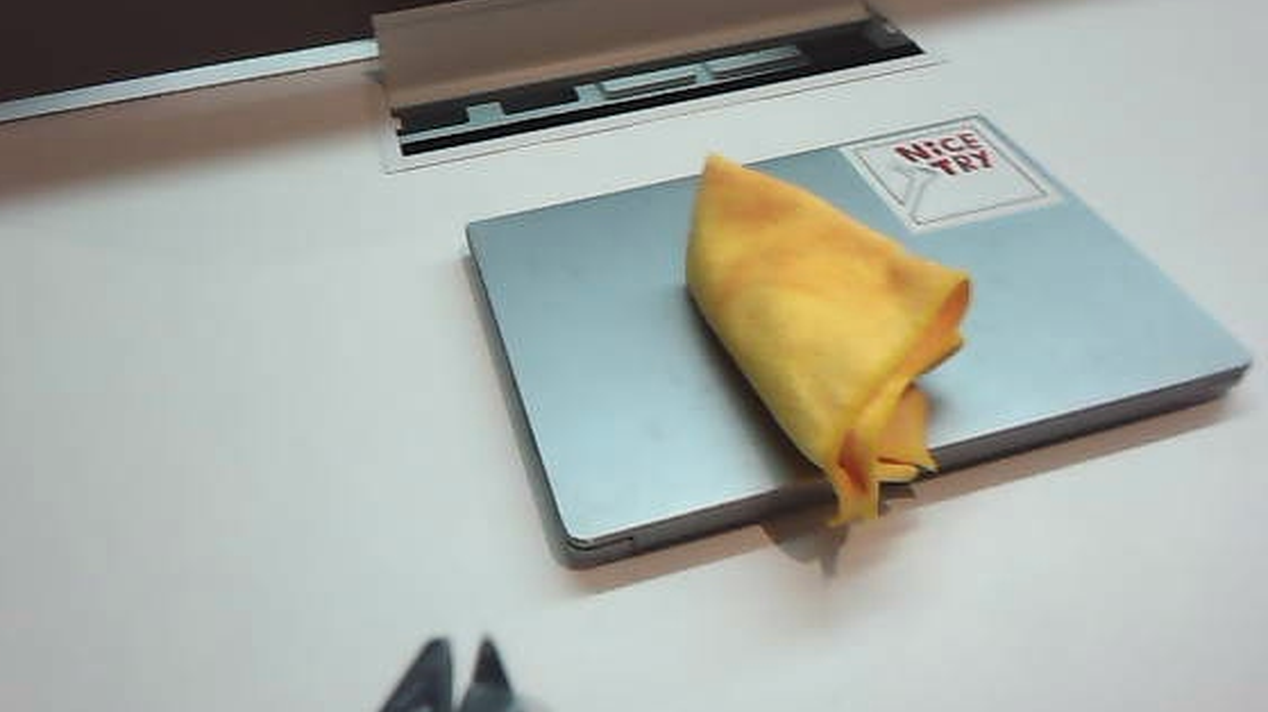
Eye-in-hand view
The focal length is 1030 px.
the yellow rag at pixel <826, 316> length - 6 in
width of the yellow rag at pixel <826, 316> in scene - 4 in
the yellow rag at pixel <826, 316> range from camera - 17 in
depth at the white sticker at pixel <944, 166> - 23 in
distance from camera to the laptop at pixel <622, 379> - 19 in
